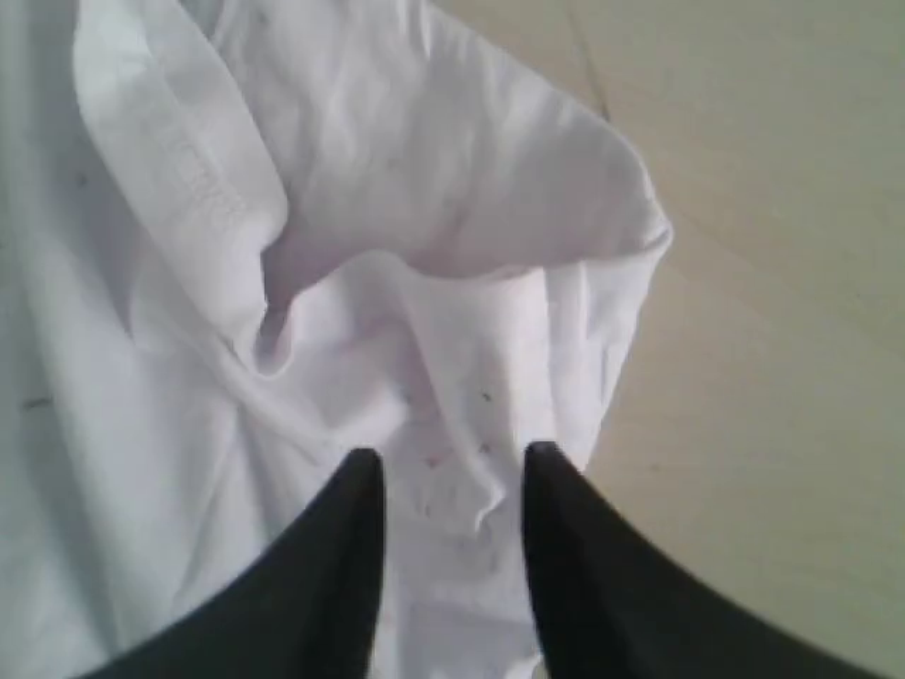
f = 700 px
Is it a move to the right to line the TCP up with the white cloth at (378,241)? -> nope
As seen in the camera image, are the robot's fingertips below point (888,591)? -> nope
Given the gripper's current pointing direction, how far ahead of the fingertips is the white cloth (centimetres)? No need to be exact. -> 9 centimeters
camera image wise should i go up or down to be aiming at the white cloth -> up
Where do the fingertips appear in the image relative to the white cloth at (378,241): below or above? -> below
